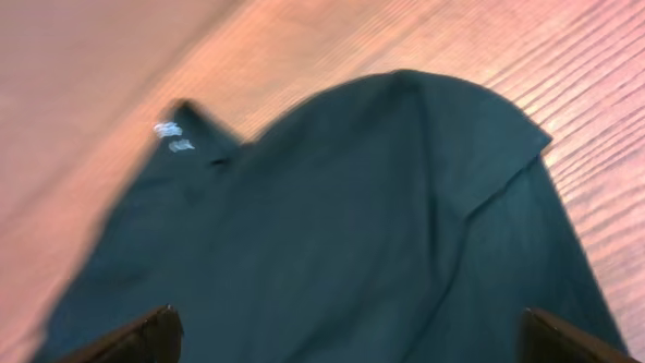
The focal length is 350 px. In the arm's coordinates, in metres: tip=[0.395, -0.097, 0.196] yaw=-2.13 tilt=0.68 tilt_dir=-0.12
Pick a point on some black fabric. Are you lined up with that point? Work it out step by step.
Black fabric: at (352, 244)
Going straight down, the gripper lands at: (430, 280)
Gap right in the image ≈ -0.066 m
Gap up in the image ≈ 0.030 m
Image right, in the arm's axes = (cos(yaw), sin(yaw)) = (cos(-2.13), sin(-2.13)) = (-0.531, -0.848)
Image up, in the arm's axes = (-sin(yaw), cos(yaw)) = (0.848, -0.531)
Move = gap right × image right + gap up × image up = -0.066 × (-0.531, -0.848) + 0.030 × (0.848, -0.531) = (0.060, 0.040) m
New position = tip + move = (0.395, -0.097) + (0.060, 0.040) = (0.455, -0.057) m
Length of the move = √(0.060² + 0.040²) = 0.072 m
Lined up (within 0.02 m)? 0.072 ≥ 0.02, so no
